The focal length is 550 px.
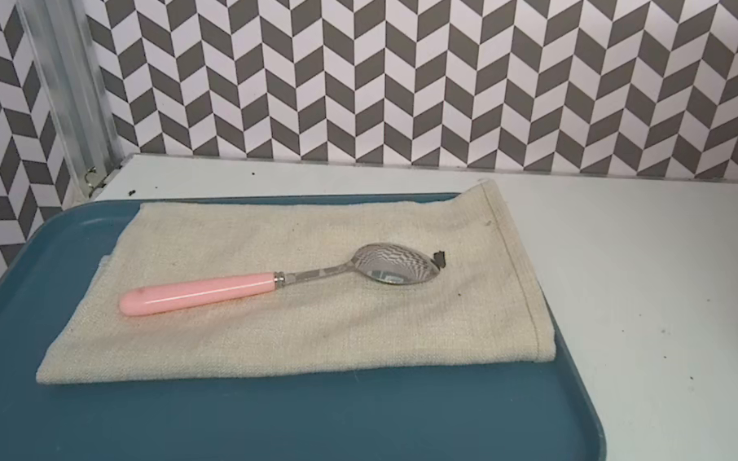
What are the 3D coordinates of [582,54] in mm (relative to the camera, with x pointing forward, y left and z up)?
(453, -180, 140)

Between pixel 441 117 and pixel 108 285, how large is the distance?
0.301 meters

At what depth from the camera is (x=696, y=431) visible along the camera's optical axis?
0.271m

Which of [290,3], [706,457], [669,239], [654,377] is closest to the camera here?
[706,457]

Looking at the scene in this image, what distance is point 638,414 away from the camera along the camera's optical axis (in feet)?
0.908

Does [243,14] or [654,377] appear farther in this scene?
[243,14]

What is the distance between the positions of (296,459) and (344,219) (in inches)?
6.47

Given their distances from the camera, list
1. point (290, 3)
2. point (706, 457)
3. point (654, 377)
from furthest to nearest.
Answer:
point (290, 3), point (654, 377), point (706, 457)

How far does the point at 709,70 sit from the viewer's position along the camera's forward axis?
1.493ft

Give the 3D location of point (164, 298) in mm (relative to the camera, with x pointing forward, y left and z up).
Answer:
(309, 114, -36)

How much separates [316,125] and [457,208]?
172 millimetres

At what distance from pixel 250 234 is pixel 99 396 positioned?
131 mm

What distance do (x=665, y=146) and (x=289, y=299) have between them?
37.6 cm

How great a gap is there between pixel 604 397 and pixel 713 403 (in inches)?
2.14

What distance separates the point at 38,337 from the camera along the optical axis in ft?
1.014

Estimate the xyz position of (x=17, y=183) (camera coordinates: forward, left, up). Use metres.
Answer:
(0.428, 0.277, 0.035)

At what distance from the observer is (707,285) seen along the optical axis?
356mm

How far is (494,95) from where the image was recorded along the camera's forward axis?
0.476 metres

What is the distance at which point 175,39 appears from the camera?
0.459m

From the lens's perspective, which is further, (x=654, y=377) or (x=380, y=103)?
(x=380, y=103)

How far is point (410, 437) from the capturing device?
261 millimetres

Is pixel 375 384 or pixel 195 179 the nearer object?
pixel 375 384

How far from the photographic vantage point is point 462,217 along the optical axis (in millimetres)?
377
